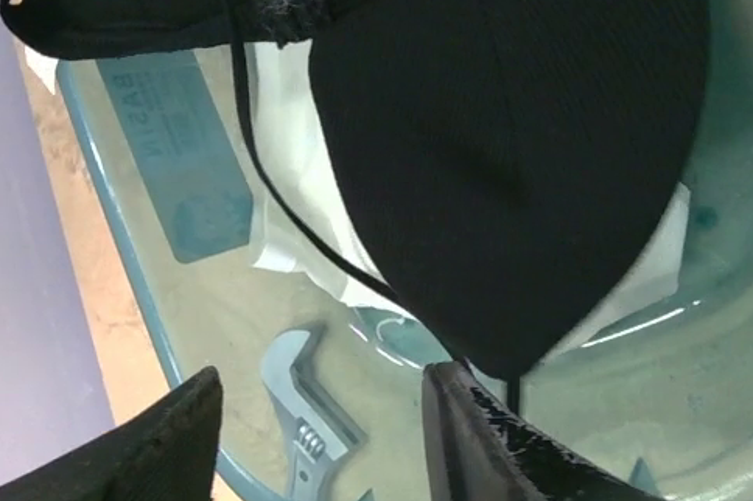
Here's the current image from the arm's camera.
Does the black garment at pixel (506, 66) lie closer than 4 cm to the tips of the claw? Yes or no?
no
